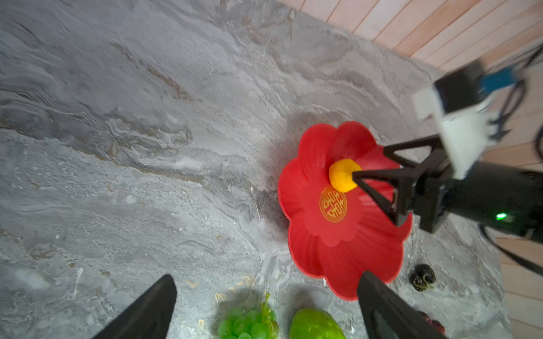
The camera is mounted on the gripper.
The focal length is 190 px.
- Along the approach direction, how far must the gripper still advance to reach the small yellow fruit (metres)?
- 0.221 meters
- What lateral offset do the fingertips have to make up to be aligned with the small yellow fruit (metres)?
- right by 0.129 meters
- Work out how far left or right the red flower-shaped fruit bowl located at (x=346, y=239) is from the claw. (in metres)
- right by 0.145 meters
- Along the gripper's pointing direction, how far is the fingertip plane from the red flower-shaped fruit bowl (metres)?
- 0.190 meters
